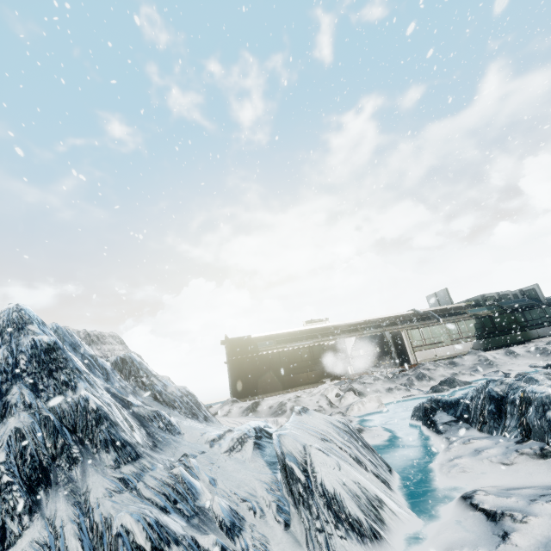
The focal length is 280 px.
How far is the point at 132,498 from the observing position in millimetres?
4031

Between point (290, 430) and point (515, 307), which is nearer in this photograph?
point (290, 430)

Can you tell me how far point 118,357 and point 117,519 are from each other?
669cm

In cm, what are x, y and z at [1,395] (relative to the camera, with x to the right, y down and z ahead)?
(-535, 234, 538)

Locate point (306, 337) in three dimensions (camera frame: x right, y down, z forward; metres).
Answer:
(3.01, 5.97, 26.36)

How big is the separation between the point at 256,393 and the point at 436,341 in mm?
15176

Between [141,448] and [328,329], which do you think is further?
[328,329]

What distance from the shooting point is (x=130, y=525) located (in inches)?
136

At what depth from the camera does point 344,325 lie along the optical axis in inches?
958

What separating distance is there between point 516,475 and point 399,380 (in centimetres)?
1302

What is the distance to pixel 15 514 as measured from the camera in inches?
147

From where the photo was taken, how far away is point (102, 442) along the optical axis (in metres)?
4.75

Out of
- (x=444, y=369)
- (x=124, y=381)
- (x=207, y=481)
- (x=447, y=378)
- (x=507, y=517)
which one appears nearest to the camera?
(x=507, y=517)

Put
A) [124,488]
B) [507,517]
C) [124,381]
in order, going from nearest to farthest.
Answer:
1. [507,517]
2. [124,488]
3. [124,381]

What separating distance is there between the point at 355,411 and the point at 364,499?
29.7 feet

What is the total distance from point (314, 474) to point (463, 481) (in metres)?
2.95

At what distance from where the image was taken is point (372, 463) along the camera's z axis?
552 centimetres

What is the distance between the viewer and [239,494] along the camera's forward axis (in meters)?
4.80

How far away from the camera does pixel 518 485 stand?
4.50 metres

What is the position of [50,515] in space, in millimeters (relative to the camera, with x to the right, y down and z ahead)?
(-3101, 3303, 3795)

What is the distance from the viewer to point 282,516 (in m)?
4.31

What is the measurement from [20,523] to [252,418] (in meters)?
8.77

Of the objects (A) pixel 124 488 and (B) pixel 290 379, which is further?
(B) pixel 290 379
